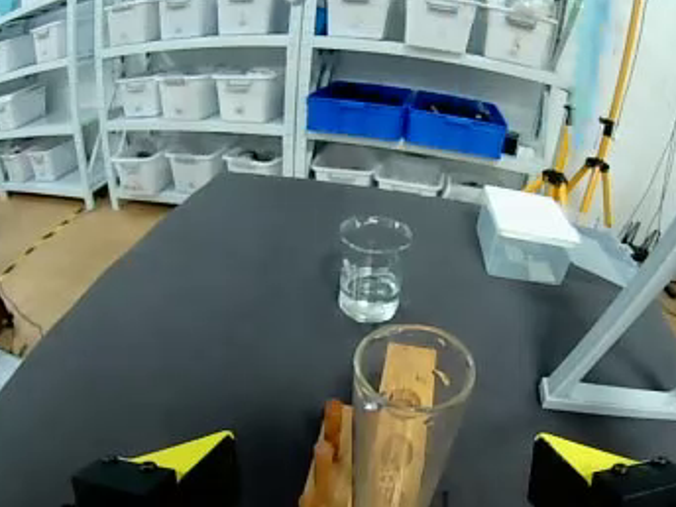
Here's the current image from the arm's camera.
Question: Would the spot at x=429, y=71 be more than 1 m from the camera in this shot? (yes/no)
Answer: Yes.

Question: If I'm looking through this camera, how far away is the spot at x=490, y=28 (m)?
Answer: 1.40 m.

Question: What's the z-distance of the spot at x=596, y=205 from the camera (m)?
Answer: 2.06 m.

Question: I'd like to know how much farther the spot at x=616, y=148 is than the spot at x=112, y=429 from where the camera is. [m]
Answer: 1.66 m.

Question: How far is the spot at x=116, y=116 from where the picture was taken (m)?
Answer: 2.16 m.

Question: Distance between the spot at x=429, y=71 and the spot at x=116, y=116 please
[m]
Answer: 1.82 m.

